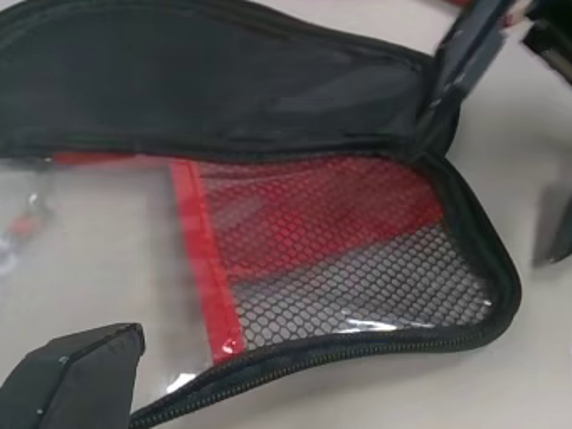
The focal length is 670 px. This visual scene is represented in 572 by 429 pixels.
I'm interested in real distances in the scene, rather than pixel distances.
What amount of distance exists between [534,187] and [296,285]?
12.5 centimetres

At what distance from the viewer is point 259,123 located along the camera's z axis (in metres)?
0.332

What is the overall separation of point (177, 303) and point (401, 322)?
8.4 cm

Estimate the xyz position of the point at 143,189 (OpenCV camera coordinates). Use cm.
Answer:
(-6.5, -1.1, 30.9)

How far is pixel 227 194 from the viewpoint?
0.970 feet

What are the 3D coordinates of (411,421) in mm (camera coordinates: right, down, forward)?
(41, 68, 211)

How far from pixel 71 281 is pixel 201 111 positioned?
0.119m

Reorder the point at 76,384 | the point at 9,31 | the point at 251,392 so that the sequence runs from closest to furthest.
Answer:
the point at 76,384 < the point at 251,392 < the point at 9,31

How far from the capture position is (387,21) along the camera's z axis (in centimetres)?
44.3

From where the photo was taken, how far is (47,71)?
14.69 inches

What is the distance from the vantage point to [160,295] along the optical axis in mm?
258

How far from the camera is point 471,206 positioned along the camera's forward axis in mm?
282

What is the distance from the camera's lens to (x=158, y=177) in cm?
31.5

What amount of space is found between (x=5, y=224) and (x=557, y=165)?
0.822 feet

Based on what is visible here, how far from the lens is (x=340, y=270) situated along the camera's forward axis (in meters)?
0.260

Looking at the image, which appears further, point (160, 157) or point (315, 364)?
point (160, 157)

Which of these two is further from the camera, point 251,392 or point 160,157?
point 160,157

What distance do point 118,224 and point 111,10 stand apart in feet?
0.642

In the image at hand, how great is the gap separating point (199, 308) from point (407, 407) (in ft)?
0.284

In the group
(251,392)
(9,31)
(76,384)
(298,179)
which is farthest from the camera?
(9,31)

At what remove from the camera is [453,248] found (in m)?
0.267

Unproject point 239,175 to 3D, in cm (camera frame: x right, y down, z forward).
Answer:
(-2.1, -1.7, 30.6)

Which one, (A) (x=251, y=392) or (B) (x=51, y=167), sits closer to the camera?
(A) (x=251, y=392)
